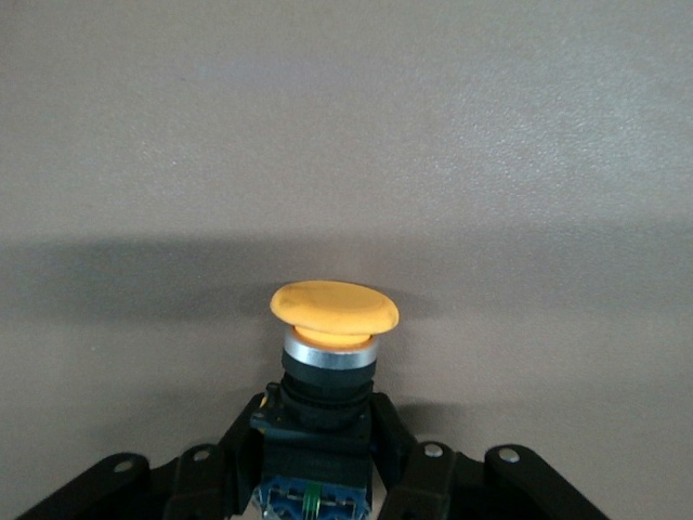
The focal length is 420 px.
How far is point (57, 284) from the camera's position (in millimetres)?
154

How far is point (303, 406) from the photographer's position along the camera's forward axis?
4.74 inches

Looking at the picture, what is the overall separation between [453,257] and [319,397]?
65 mm

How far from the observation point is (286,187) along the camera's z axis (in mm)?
146

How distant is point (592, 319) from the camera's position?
0.480 feet

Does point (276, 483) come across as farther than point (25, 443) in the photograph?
No

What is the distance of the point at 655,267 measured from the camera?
143mm

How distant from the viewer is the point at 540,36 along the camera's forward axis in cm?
13.7

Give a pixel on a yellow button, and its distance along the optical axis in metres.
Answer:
[332,326], 0.118 metres

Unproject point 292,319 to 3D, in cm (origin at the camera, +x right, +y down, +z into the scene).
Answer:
(-1.6, 1.6, 12.0)

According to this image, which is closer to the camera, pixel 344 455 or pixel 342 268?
pixel 344 455

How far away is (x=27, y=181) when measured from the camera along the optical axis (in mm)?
150

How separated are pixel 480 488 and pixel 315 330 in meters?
0.06

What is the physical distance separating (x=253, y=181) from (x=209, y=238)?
26 mm

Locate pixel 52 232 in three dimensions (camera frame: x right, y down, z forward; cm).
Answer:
(-10.8, -1.1, 15.2)

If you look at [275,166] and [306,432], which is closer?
[306,432]

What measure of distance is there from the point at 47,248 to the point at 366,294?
0.12m

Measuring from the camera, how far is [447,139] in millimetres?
142
